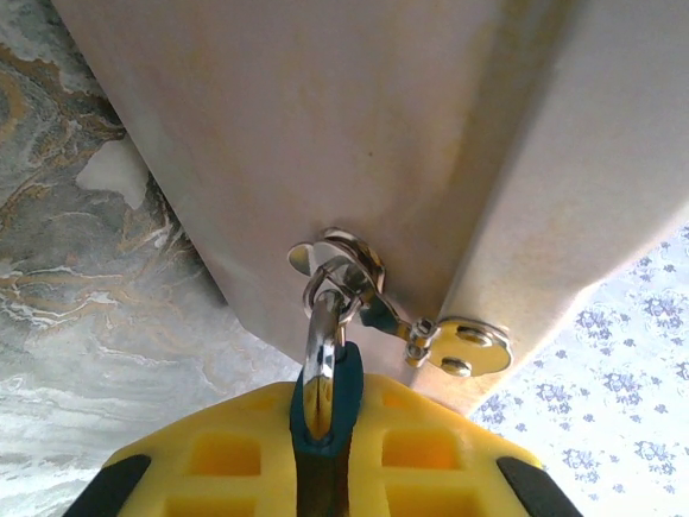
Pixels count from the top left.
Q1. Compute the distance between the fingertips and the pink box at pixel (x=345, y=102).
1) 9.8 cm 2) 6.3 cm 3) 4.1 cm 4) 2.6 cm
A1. 2

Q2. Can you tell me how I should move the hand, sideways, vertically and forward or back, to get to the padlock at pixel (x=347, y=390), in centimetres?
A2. right 0.4 cm; up 1.5 cm; back 1.1 cm

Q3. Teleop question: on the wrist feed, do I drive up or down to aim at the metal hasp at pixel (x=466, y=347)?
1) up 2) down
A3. 1

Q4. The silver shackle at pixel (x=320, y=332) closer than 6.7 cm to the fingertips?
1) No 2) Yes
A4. 2

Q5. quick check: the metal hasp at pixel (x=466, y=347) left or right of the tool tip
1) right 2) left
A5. 1

